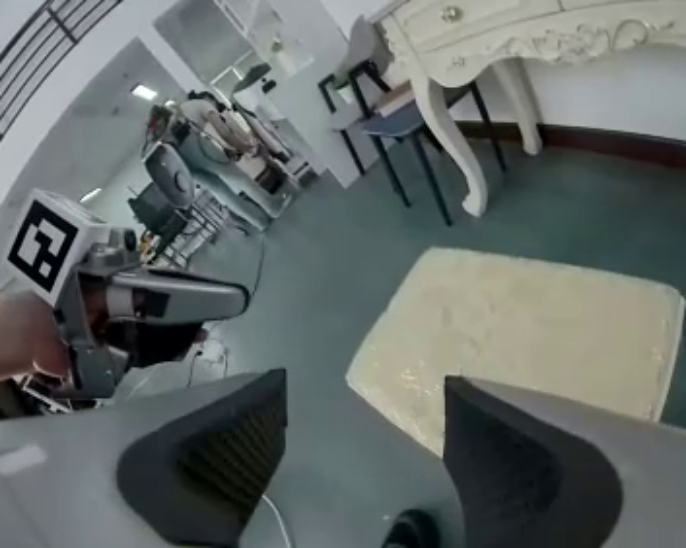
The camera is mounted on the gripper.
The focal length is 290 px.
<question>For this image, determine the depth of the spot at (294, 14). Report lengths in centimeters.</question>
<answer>Approx. 123.5 cm.</answer>
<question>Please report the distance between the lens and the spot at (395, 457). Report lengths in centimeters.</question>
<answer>Approx. 69.7 cm.</answer>
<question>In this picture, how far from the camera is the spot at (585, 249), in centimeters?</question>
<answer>Approx. 64.9 cm.</answer>
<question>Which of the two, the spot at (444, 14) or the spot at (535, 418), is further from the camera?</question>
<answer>The spot at (444, 14).</answer>
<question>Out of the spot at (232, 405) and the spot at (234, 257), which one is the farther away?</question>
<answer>The spot at (234, 257).</answer>
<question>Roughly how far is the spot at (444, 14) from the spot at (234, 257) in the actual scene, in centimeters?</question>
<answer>Approx. 225.6 cm.</answer>
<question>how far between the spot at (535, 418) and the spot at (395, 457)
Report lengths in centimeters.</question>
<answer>Approx. 77.6 cm.</answer>
